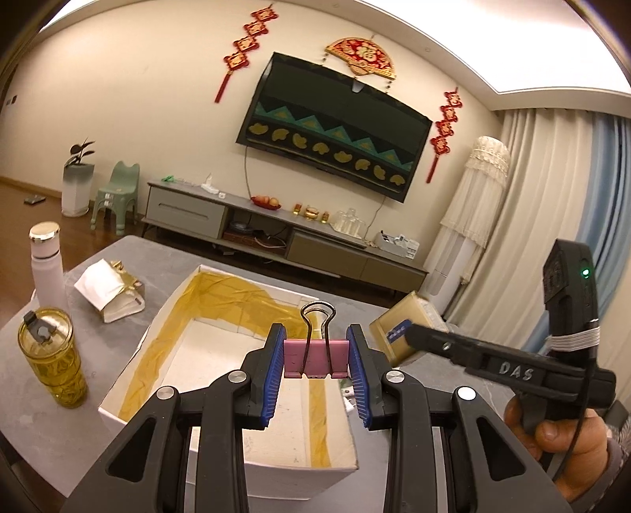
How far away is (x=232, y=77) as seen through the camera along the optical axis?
1.405m

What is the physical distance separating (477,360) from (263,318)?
0.373 metres

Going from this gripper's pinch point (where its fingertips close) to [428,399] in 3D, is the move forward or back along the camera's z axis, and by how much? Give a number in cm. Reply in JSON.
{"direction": "back", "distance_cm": 6.2}

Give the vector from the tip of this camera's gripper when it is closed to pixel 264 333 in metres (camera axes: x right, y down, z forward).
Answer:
(-0.096, 0.090, 0.311)

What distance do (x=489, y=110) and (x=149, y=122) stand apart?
131.80 inches

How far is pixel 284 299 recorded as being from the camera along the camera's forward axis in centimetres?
41.7

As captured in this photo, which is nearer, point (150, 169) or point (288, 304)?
point (288, 304)

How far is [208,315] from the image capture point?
419 mm

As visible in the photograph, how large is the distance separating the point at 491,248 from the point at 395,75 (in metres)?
1.738

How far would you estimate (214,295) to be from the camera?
0.403 metres

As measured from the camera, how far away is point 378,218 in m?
2.044

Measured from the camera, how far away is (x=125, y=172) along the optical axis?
4.556ft

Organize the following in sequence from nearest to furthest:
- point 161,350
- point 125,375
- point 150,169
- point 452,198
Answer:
1. point 125,375
2. point 161,350
3. point 150,169
4. point 452,198

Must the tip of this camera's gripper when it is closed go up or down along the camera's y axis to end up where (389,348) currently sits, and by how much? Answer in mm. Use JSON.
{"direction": "down", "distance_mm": 31}

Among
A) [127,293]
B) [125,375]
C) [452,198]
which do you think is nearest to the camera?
[125,375]

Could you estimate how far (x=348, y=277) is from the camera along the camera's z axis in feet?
5.925

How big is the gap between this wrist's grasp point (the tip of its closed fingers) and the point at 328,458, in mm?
184

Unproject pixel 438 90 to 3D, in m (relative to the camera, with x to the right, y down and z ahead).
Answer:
(1.168, -1.676, 1.623)

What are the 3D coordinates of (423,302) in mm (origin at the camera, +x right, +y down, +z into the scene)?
(89, 29, 186)

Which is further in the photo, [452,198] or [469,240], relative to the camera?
[452,198]

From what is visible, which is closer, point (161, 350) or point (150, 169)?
point (161, 350)

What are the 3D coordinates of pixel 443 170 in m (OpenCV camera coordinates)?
(1.206, -0.921, 1.936)

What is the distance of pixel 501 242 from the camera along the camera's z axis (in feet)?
5.422

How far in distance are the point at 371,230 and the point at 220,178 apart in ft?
4.417

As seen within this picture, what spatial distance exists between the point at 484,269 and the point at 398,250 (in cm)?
83.6

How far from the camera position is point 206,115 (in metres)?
1.493

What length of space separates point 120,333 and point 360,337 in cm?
41.1
